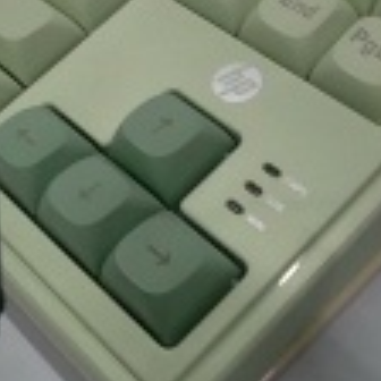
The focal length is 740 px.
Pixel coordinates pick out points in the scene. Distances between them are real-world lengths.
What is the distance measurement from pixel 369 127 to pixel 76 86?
60 millimetres

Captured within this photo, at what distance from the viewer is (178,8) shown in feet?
0.529

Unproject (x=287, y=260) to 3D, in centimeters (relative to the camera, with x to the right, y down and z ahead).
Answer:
(1.6, 1.2, 12.9)

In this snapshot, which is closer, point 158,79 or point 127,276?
point 127,276

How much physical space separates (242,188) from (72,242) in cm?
3.2

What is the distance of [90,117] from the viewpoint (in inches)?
5.91

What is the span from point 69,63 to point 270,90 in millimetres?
44

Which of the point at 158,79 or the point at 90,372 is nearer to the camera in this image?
the point at 90,372

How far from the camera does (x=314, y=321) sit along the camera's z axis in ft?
0.460

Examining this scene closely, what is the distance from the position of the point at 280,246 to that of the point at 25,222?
0.156 feet

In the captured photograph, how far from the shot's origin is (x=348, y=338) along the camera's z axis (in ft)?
0.475

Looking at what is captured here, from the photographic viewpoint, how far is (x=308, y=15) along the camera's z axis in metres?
0.146

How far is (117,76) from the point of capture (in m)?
0.154

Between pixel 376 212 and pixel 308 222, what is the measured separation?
12mm

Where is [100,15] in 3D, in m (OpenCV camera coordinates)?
(-0.020, -0.039, 0.163)

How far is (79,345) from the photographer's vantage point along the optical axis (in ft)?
0.419

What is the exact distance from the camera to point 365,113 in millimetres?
140

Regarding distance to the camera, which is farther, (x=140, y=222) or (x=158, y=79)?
(x=158, y=79)

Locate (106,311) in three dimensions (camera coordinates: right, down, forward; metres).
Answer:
(-0.015, 0.021, 0.128)

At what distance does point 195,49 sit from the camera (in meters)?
0.155

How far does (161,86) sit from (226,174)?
0.026 metres
